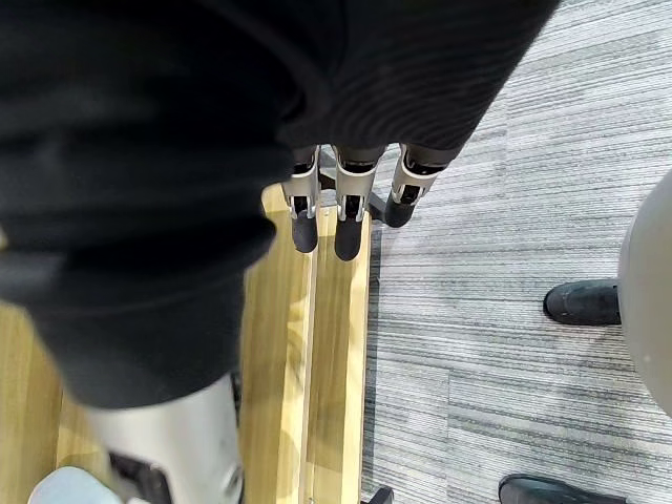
Q: What's the depth to the grey striped carpet at (494, 210)?
[1] 23.0 centimeters [2] 54.1 centimeters [3] 35.3 centimeters
A: 2
Q: Looking at this photo, what's the depth of the wooden board at (334, 348)?
[1] 55.3 centimeters [2] 27.0 centimeters
A: 1
Q: What is the distance between the camera and point (474, 426)?
[1] 52.3 centimeters [2] 28.5 centimeters
A: 1
Q: What's the distance from my viewpoint to point (568, 180)?
[1] 26.8 centimeters [2] 49.2 centimeters
A: 2
Q: distance from the wooden board at (334, 348) to the grey striped carpet at (494, 210)?
[1] 243.0 centimeters [2] 68.5 centimeters [3] 36.4 centimeters [4] 129.0 centimeters
A: 3
Q: How far away does point (626, 17) sit from the point where this was shot?
[1] 47.3 centimeters [2] 76.3 centimeters
A: 1
Q: I need the depth offset of point (317, 456) relative to point (658, 290), please.
[1] 17.2 centimeters [2] 3.7 centimeters [3] 37.4 centimeters [4] 7.9 centimeters
A: 3
Q: In the actual world, point (605, 187) is how far from point (345, 412)?
[1] 105.9 centimeters [2] 53.7 centimeters
A: 2
